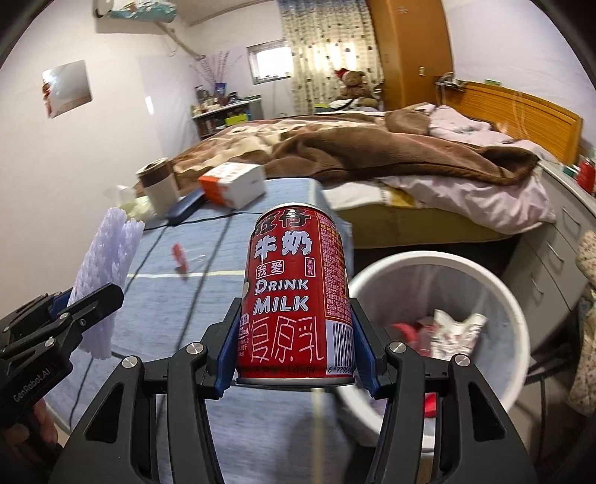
(1) Could you tell me whether the milk can @ [295, 293] would fit into a gap 2cm wide? True or false?
Solution: false
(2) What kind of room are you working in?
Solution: You are in a bedroom, with an unmade bed behind a cloth-covered table.
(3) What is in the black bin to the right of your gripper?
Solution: The bin is white, not black; it holds some red and white wrappers.
(4) How much distance separates the camera from the milk can @ [295, 293]? Reply in plain English.
Solution: The z-distance from the camera to the milk can @ [295, 293] is 8.6cm.
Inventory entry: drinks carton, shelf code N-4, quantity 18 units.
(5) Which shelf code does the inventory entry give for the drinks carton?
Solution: Shelf code N-4
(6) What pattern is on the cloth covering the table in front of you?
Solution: The blue-grey cloth has dark and pale stripes running across it.
